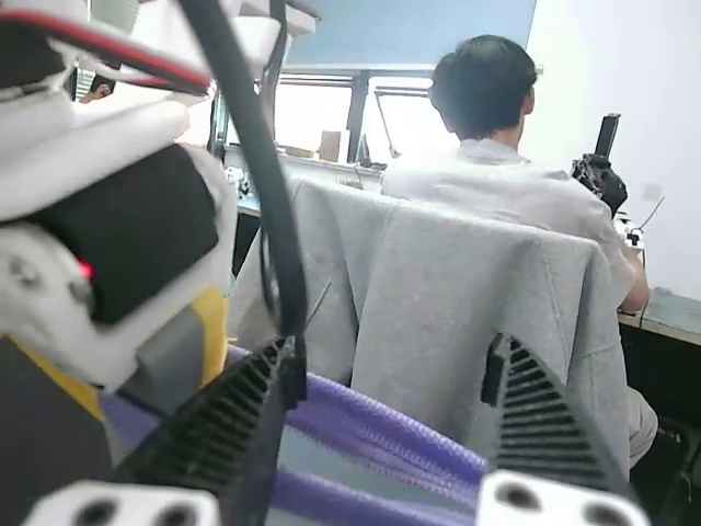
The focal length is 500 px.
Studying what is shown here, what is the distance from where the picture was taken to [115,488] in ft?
0.25

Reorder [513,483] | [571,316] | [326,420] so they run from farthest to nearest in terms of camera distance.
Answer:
[571,316], [326,420], [513,483]

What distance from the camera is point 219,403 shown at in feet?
0.32

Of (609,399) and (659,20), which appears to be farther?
(659,20)

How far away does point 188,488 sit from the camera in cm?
8.0

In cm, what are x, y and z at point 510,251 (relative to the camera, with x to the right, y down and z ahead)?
(16.6, -0.7, 49.5)

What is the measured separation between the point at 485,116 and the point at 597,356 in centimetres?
38.2

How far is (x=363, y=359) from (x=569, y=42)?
5.316ft

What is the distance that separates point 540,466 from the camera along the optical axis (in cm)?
8.2

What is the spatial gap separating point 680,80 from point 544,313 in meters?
1.45

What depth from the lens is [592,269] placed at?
486 millimetres

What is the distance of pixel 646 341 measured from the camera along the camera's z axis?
1.10 metres

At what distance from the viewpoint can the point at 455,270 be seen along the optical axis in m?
0.51

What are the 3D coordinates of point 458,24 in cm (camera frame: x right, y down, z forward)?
(45.1, -92.0, 196.4)

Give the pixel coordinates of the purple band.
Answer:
(372, 439)

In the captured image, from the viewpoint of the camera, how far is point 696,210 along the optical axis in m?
1.50

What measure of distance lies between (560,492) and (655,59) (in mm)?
1876

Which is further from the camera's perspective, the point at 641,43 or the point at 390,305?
the point at 641,43
